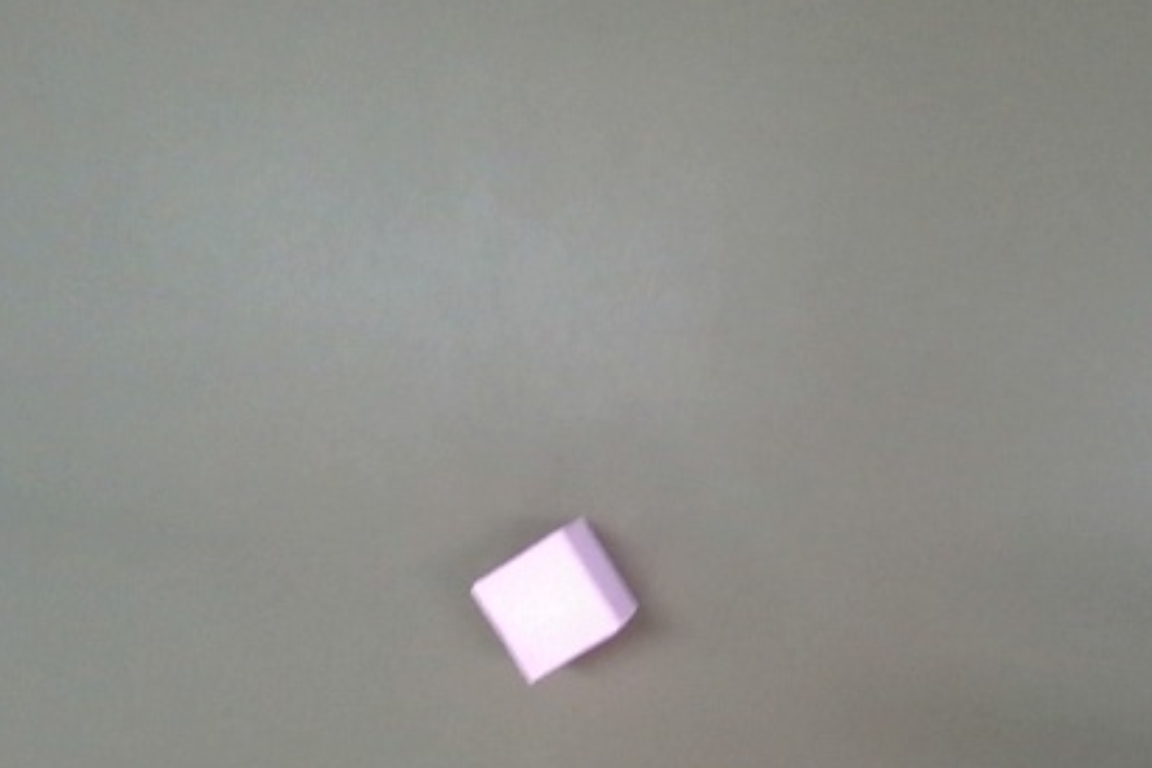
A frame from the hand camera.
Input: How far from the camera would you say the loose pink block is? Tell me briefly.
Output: About 0.583 meters from the camera.
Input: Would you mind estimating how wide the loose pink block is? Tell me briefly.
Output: That'd be about 0.078 meters.
